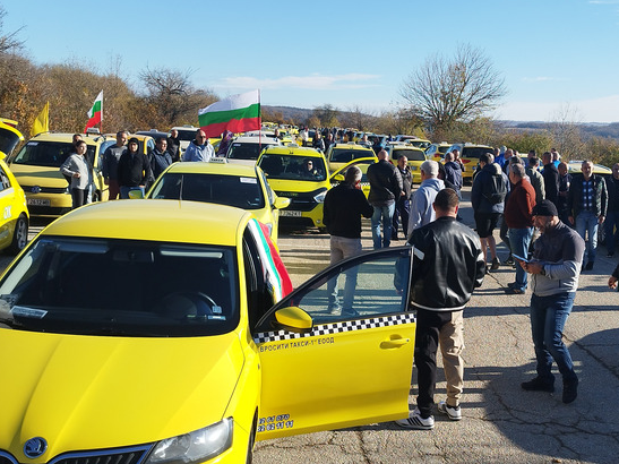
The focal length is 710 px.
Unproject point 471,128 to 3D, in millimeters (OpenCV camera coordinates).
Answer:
(10707, -6863, 46225)

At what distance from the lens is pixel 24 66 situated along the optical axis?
140 ft

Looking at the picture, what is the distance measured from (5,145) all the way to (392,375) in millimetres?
12859

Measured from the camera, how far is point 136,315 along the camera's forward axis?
4.25 metres

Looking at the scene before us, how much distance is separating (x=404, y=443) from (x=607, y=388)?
235cm

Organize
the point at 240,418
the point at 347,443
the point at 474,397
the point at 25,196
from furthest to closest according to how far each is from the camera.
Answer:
the point at 25,196
the point at 474,397
the point at 347,443
the point at 240,418

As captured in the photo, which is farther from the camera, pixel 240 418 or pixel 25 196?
pixel 25 196

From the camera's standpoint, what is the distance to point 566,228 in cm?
601

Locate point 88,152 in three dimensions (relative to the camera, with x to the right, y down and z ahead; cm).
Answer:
(-470, -172, 1597)

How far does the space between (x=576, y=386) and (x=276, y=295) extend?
2.77 meters

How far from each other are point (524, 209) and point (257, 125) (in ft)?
26.3

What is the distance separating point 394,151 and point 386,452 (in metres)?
20.7

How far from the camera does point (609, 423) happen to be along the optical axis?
17.9 ft

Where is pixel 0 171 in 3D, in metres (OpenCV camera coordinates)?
(-4.64, -0.92, 11.41)

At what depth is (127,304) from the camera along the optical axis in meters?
4.34

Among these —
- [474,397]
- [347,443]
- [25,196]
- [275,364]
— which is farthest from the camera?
[25,196]

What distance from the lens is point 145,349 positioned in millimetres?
3901

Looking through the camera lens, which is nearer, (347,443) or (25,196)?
(347,443)

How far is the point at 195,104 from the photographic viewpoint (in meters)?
56.3

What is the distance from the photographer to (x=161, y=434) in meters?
3.34

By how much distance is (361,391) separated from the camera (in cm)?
454

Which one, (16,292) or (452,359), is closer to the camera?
(16,292)

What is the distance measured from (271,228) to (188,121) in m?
46.2
